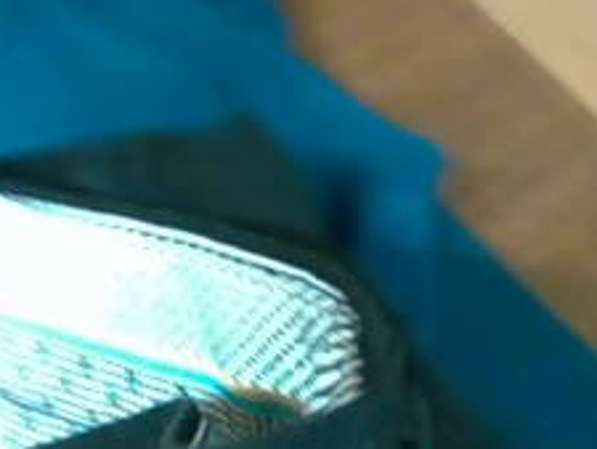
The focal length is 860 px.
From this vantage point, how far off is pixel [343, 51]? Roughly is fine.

Approx. 353 millimetres.

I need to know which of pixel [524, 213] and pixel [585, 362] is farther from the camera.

Pixel [524, 213].

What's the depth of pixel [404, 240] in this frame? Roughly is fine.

Approx. 273 millimetres.

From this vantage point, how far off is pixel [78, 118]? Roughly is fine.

Approx. 246 millimetres.

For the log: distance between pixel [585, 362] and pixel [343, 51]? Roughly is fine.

Approx. 156 millimetres.

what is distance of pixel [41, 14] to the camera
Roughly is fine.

Approx. 260 millimetres.

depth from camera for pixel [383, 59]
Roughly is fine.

Approx. 356 millimetres.

